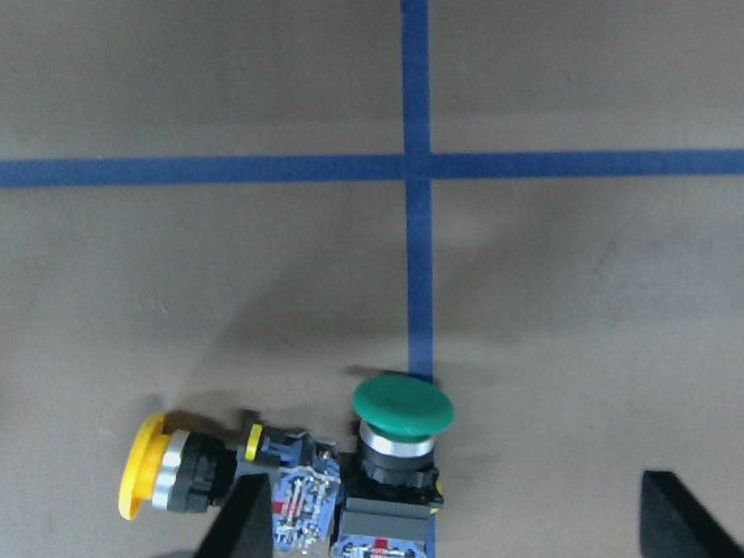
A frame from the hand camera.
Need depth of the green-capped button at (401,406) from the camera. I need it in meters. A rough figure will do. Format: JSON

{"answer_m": 0.22}

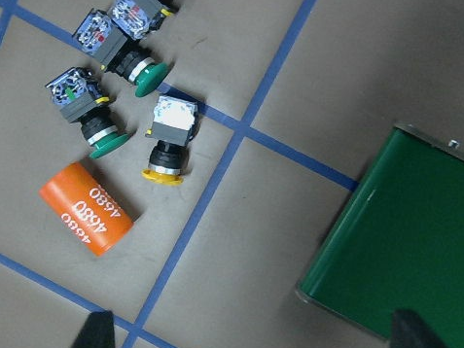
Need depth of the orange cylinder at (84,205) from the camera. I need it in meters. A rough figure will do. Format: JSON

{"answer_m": 0.40}

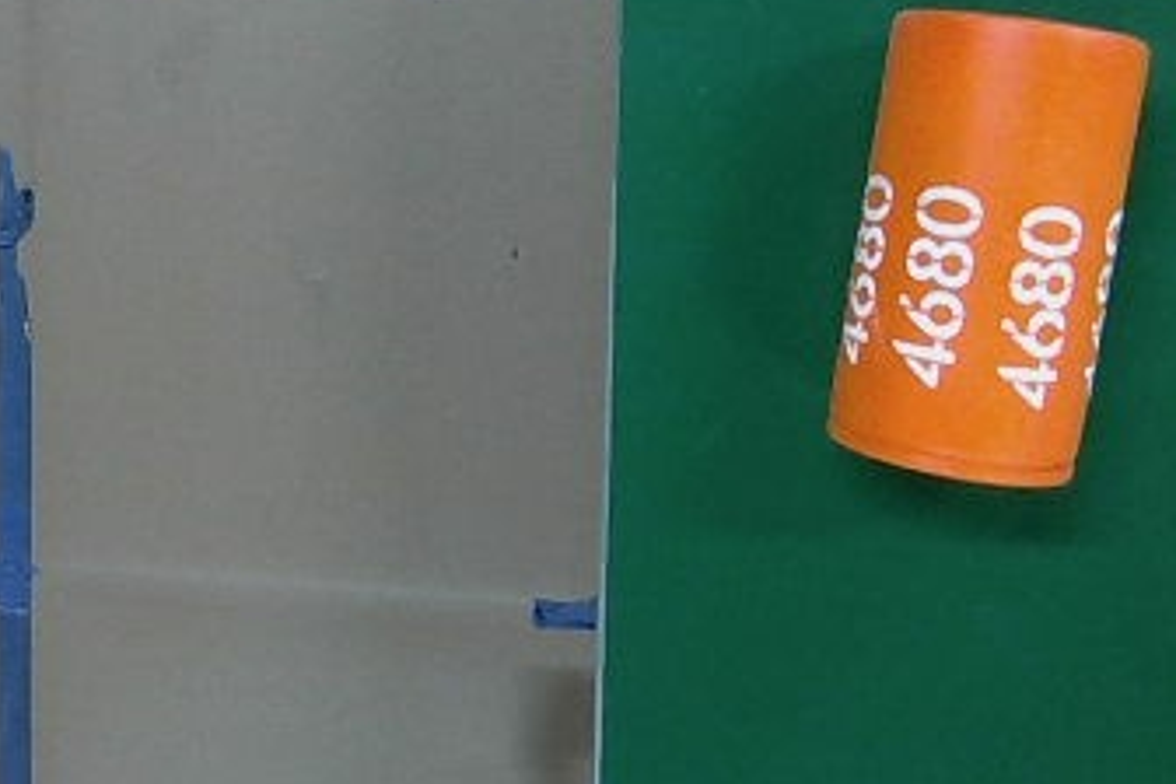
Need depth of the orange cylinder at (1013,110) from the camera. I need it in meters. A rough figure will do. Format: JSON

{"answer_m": 0.29}

